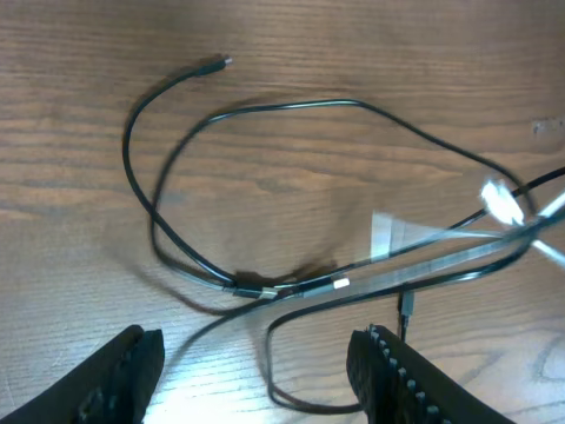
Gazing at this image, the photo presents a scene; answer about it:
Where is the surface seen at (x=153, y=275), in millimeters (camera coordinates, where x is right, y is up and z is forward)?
(-98, -48, 284)

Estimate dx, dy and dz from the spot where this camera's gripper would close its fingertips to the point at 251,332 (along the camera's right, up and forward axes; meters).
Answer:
(-0.019, -0.064, 0.213)

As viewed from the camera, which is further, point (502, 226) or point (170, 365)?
point (502, 226)

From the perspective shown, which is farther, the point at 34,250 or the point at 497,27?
the point at 497,27

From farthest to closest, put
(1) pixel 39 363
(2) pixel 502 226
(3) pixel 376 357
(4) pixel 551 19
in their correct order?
(4) pixel 551 19, (2) pixel 502 226, (1) pixel 39 363, (3) pixel 376 357

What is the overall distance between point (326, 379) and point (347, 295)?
0.244 ft

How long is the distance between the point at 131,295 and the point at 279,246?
0.122m

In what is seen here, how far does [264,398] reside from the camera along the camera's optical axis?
0.310m

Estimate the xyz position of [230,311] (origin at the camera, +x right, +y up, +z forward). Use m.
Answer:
(-0.042, -0.079, 0.303)

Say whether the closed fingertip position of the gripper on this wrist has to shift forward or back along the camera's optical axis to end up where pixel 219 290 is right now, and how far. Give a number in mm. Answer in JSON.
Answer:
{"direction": "forward", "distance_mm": 205}

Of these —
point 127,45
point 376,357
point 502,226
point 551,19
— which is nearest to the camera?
point 376,357

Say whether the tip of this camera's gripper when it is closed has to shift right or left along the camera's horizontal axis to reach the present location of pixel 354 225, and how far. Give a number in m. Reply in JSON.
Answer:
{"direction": "right", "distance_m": 0.070}

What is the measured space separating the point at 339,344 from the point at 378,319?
43mm

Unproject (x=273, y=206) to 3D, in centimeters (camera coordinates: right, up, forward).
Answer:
(-0.8, 0.4, 31.8)

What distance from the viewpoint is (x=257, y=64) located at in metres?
0.317

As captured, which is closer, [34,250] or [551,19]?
[34,250]

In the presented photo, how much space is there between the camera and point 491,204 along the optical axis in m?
0.395

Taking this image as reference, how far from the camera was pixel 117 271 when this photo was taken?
27.5 cm

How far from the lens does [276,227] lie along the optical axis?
318 mm

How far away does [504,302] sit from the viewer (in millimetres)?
397

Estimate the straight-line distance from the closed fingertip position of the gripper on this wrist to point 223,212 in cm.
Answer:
21.5

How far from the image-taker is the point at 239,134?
31.0 cm

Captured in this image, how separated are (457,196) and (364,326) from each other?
157 mm

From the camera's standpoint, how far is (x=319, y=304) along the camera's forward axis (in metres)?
0.329

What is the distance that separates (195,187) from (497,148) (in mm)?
307

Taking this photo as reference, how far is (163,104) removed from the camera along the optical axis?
290 mm

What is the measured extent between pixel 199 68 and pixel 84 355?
0.764 ft
